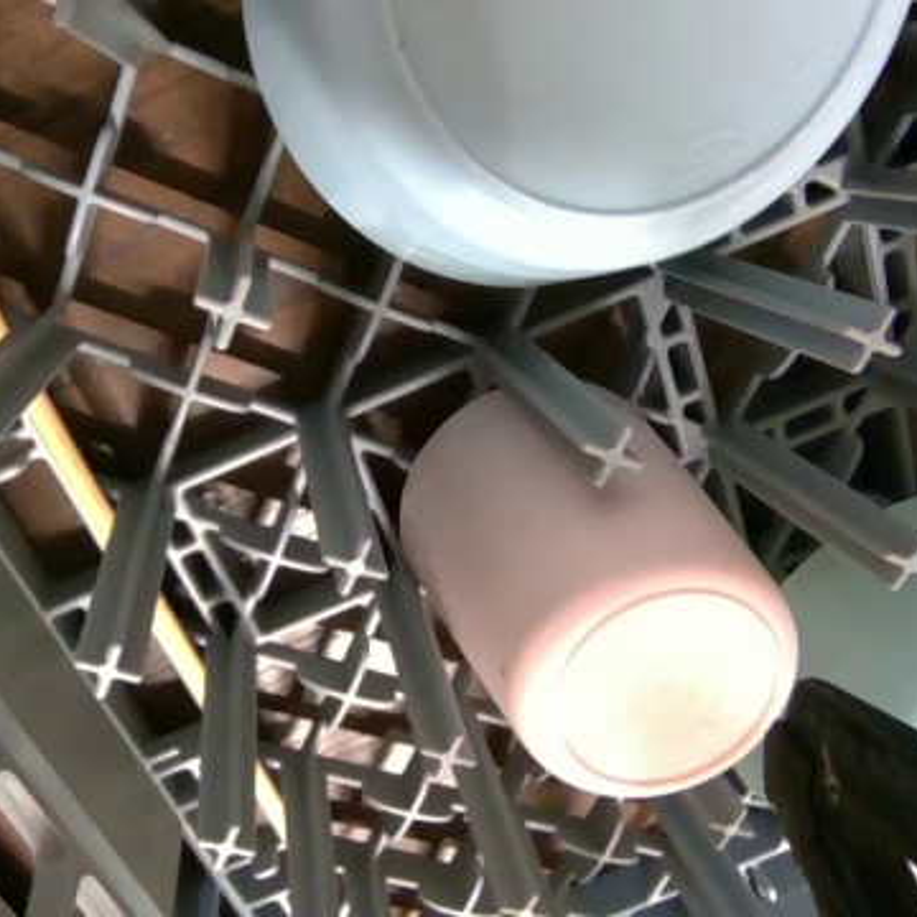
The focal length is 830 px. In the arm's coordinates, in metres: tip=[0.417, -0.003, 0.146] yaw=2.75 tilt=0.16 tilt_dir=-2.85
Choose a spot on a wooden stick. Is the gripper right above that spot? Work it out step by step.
Wooden stick: pixel (87, 495)
Where the gripper would land: (295, 428)
Offset right in the picture ≈ -0.057 m
Offset up in the picture ≈ -0.019 m
Picture right, in the arm's axes = (cos(yaw), sin(yaw)) = (cos(2.75), sin(2.75)) = (-0.924, 0.382)
Picture up, in the arm's axes = (-sin(yaw), cos(yaw)) = (-0.382, -0.924)
Move = offset right × picture right + offset up × picture up = -0.057 × (-0.924, 0.382) + (-0.019) × (-0.382, -0.924) = (0.060, -0.004) m
Goal = tip + move = (0.417, -0.003) + (0.060, -0.004) = (0.477, -0.007) m
Length of the move = √(0.060² + (-0.004)²) = 0.060 m
Lined up (within 0.02 m)? 0.060 ≥ 0.02, so no
